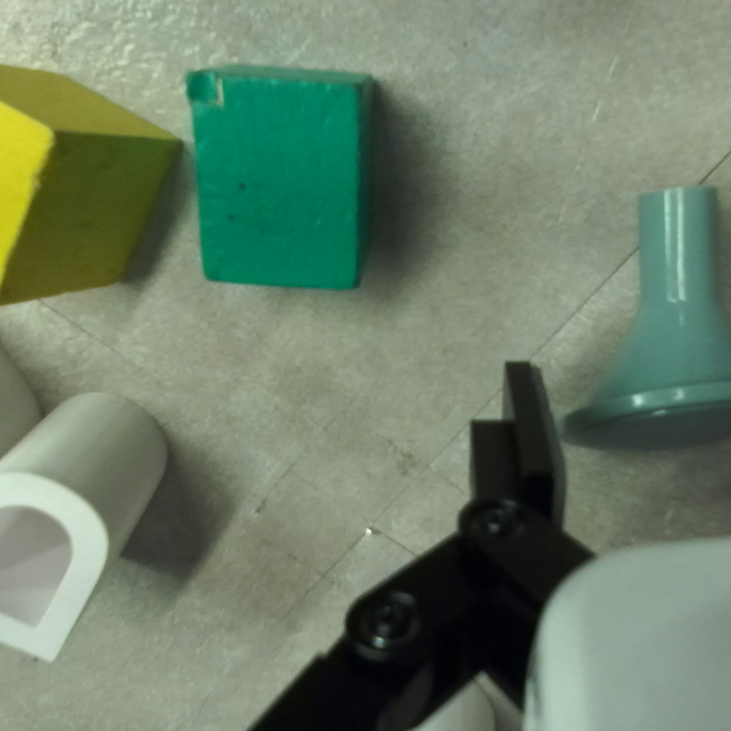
Q: To reach the yellow block near 13,176, which way would the green block near 283,183 need to slide across the image, right or left?
A: Left
Q: Does the green block near 283,183 come in wider than 1 cm? Write 1 for yes and 0 for no.
A: 1
